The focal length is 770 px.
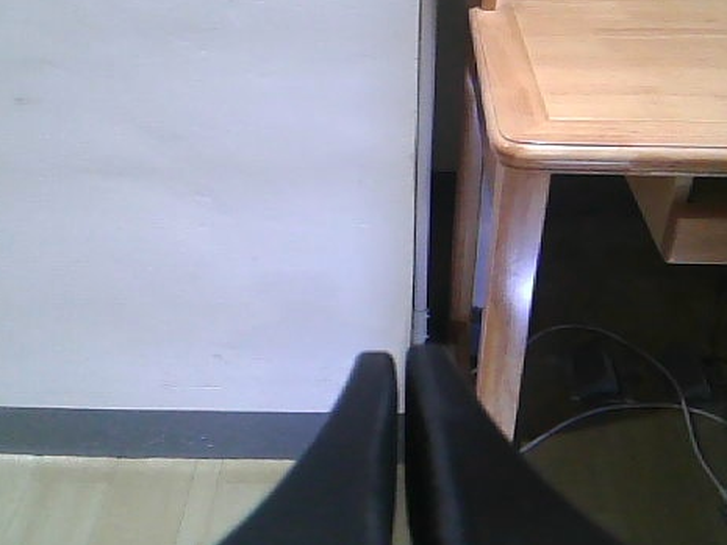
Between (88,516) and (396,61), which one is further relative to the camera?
(88,516)

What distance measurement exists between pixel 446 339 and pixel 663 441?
0.398 meters

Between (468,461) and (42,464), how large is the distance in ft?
4.318

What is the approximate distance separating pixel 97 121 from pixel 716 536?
3.432 feet

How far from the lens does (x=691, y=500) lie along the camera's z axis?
1.228 metres

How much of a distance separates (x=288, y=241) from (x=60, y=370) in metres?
0.433

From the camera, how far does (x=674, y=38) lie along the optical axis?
74.4 cm

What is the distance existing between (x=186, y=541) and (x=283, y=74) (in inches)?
27.63

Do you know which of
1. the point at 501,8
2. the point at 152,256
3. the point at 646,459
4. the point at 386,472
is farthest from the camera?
the point at 646,459

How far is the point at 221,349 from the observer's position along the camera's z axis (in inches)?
45.28

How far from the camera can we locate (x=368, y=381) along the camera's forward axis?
0.349ft

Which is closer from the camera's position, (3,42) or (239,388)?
(3,42)

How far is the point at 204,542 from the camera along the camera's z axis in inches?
46.32

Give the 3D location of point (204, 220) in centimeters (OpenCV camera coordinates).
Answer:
(-20.5, -6.7, 100.8)

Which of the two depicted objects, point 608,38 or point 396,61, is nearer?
point 608,38

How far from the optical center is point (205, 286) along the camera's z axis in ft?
3.531

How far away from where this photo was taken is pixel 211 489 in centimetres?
124.4

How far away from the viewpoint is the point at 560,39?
0.748 metres

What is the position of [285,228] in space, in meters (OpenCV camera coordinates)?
(-0.101, -0.057, 1.009)

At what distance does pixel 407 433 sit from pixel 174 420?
1.195 m

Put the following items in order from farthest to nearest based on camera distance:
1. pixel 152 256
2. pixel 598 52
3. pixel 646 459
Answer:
pixel 646 459 > pixel 152 256 > pixel 598 52

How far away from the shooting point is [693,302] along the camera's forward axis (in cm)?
158.1

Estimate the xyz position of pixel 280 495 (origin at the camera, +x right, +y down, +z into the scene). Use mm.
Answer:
(-8, 22, 81)
